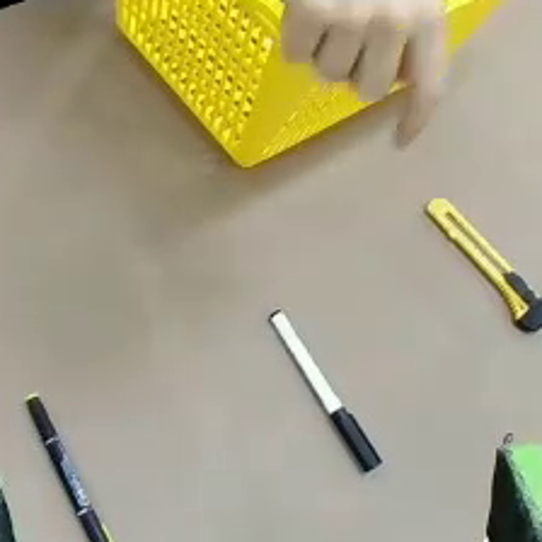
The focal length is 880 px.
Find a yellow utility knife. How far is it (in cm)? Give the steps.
Position in the image: (489, 267)
Opposite edges: (437, 198), (539, 327)
Apparent span = √((539 - 437)² + (327 - 198)²) = 164 px
Physical span ≈ 14.4 cm
Depth = focal length · physical span / apparent span = 880 · 14.4 / 164 = 77.3 cm
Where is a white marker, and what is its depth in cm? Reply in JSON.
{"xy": [323, 395], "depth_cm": 62.5}
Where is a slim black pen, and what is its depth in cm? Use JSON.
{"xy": [73, 487], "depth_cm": 54.0}
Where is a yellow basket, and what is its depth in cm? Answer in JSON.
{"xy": [204, 18], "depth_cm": 63.2}
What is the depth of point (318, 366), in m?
0.643
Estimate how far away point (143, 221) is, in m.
0.673
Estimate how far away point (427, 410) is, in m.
0.644
